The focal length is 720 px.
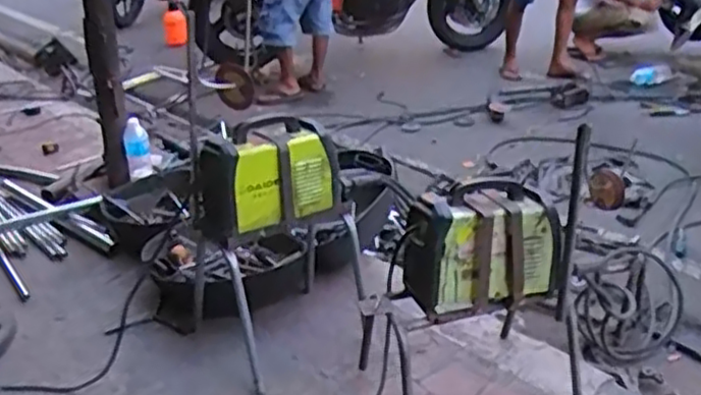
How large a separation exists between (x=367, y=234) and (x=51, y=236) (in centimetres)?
100.8

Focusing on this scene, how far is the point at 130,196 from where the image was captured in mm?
2329

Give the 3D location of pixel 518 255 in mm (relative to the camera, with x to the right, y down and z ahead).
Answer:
(328, 113, 1408)

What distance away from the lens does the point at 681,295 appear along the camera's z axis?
208.8 cm

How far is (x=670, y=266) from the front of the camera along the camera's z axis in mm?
2209

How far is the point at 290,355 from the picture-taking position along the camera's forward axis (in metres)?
1.783

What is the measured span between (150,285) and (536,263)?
3.424ft

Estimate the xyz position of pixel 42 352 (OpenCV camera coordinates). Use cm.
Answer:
(-75.1, 37.8, 175.1)

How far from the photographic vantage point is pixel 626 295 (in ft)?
6.390

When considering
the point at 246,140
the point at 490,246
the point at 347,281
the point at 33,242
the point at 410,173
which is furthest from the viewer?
the point at 410,173

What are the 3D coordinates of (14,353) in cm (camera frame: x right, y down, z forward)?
(-82.4, 38.4, 176.3)

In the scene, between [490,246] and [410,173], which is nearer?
[490,246]

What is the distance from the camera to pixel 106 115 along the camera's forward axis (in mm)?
2378

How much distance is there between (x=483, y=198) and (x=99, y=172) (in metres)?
1.712

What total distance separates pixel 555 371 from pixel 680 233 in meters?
1.009

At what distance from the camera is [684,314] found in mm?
2026

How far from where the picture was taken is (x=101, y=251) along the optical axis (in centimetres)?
222.9

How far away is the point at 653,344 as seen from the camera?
1983 mm

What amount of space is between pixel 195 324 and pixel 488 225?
0.862 m

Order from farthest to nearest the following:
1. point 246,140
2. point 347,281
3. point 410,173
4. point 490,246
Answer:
point 410,173, point 347,281, point 246,140, point 490,246

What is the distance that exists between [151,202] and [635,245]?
1.485 meters

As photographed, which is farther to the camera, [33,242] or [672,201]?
[672,201]

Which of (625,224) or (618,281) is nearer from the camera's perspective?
(618,281)
